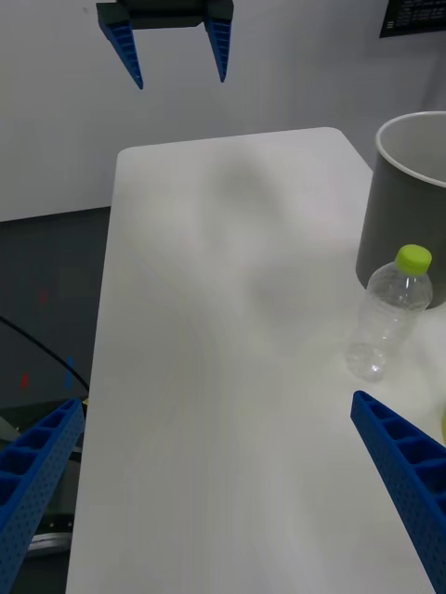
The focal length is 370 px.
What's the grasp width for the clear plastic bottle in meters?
0.060
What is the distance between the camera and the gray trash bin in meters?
0.443
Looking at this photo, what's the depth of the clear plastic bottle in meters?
0.379
